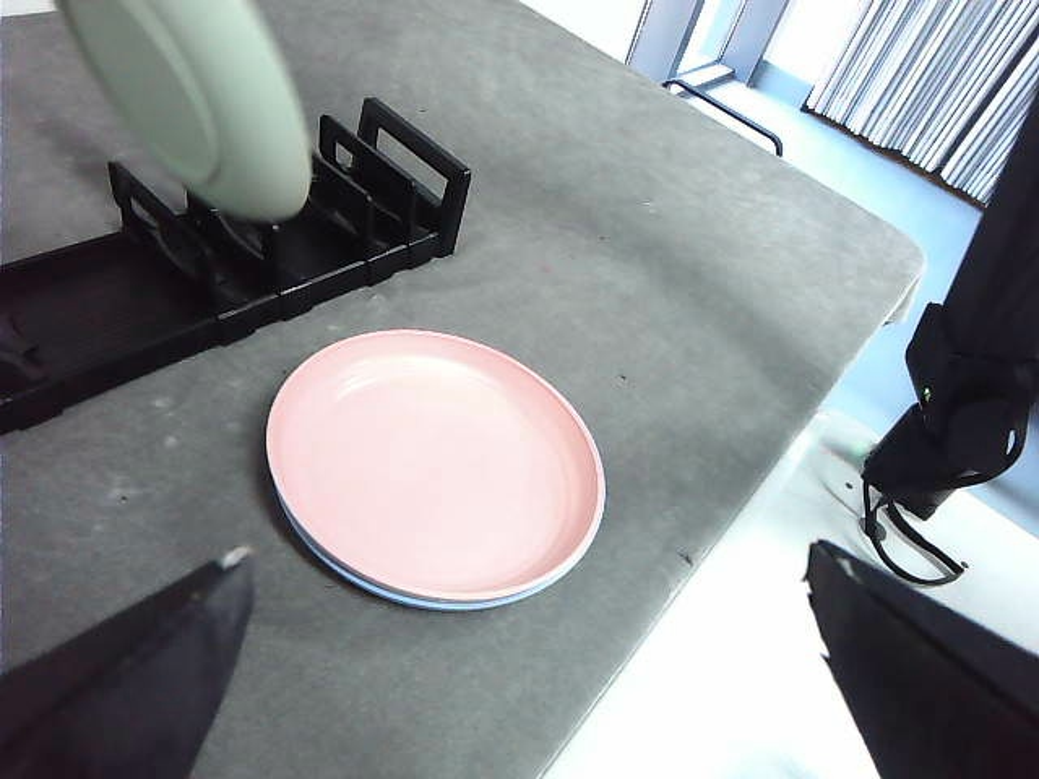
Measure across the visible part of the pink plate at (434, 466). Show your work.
Actual size ~ 20.0 cm
Edges: (271, 411), (597, 520)
Size in the image = sqrt((597 - 271)**2 + (520 - 411)**2) = 344 px
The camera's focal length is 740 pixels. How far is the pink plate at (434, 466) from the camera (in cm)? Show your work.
Distance from the camera = focal length * actual size / size in the image = 740 * 20.0 / 344 = 43.0 cm
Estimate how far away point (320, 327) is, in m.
0.534
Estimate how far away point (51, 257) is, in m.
0.488
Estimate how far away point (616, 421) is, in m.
0.548
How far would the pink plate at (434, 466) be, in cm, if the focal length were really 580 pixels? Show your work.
Distance from the camera = focal length * actual size / size in the image = 580 * 20.0 / 344 = 33.7 cm
